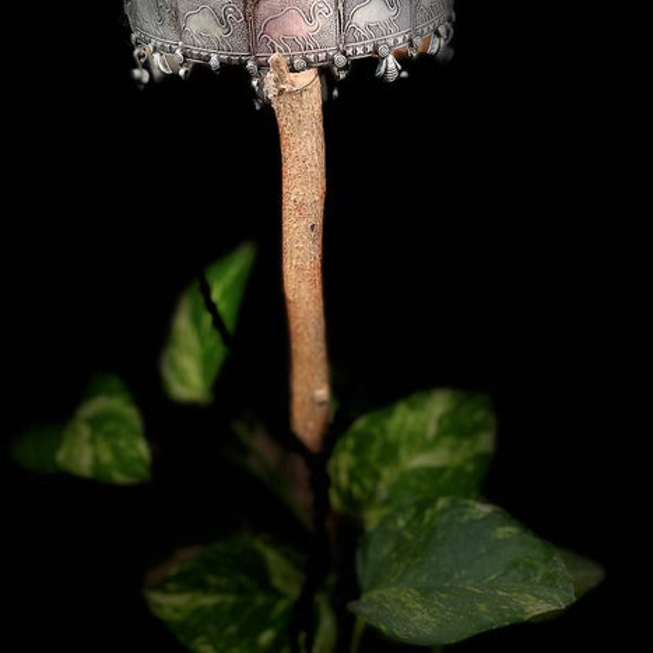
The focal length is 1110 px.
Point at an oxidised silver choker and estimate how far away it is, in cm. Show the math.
Position in the image: (294, 18)
Endpoints: (132, 30), (453, 7)
Size in the image = √((453 − 132)² + (30 − 7)²) = 322 px
Real size ≈ 11.7 cm
Distance = focal length × real size / size in the image = 1110 × 11.7 / 322 = 40.3 cm
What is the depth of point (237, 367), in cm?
58.0
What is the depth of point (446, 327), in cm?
63.2
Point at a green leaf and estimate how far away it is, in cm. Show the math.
Position in the image: (455, 572)
Endpoints: (360, 575), (567, 572)
Size in the image = √((567 − 360)² + (575 − 572)²) = 207 px
Real size ≈ 8.2 cm
Distance = focal length × real size / size in the image = 1110 × 8.2 / 207 = 44.0 cm
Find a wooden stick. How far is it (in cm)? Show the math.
Position in the image: (304, 242)
Endpoints: (284, 58), (315, 452)
Size in the image = √((315 − 284)² + (452 − 58)²) = 395 px
Real size ≈ 16.7 cm
Distance = focal length × real size / size in the image = 1110 × 16.7 / 395 = 46.9 cm
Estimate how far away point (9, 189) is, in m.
0.582
